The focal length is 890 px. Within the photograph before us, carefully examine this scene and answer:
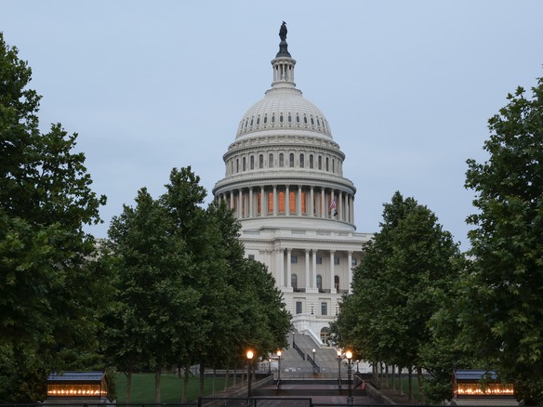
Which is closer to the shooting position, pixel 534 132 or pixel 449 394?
pixel 534 132

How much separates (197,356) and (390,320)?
9.97 meters

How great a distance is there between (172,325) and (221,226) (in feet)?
71.5

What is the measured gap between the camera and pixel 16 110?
23246mm

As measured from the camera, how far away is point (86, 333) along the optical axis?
83.3ft

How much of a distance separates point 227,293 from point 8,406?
2485cm

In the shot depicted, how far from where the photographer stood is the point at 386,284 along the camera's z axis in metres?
44.8

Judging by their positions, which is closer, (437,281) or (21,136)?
(21,136)

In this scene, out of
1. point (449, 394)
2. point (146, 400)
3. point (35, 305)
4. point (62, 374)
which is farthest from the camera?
point (146, 400)

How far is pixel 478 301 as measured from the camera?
21.3 m

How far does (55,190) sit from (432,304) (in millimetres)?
22290

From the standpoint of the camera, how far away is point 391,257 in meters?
46.3

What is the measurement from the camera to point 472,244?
22.0 meters

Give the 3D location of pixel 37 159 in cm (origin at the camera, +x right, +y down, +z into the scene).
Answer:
(-622, -118, 2355)

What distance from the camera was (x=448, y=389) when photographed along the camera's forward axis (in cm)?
3910

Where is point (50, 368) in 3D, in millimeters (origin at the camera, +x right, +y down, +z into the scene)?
(-9156, 6844, 36700)

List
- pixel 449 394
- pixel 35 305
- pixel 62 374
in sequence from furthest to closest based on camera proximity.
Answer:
pixel 449 394
pixel 62 374
pixel 35 305

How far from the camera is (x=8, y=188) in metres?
22.9

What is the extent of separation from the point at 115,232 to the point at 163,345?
1475 centimetres

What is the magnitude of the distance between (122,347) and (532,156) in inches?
843

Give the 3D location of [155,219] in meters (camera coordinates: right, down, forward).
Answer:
(-4.82, 0.68, 36.91)

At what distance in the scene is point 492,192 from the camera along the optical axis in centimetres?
2313
